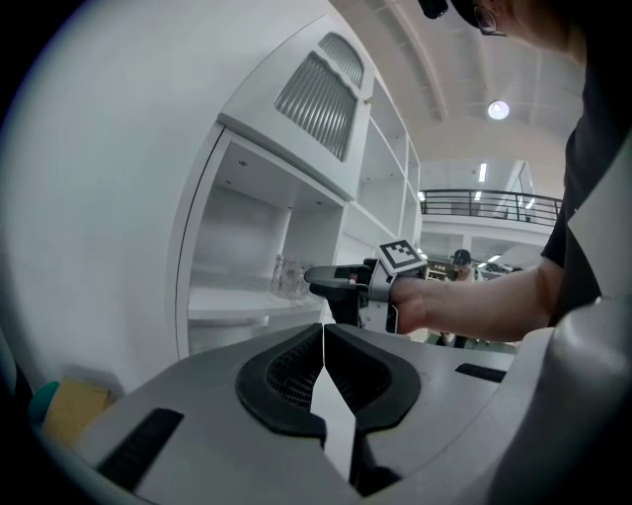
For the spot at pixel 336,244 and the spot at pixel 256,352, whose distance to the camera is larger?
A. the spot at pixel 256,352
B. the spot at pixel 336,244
B
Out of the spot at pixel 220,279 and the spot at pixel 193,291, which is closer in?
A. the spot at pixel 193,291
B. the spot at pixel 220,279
A
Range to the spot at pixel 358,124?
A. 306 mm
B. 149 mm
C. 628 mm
A
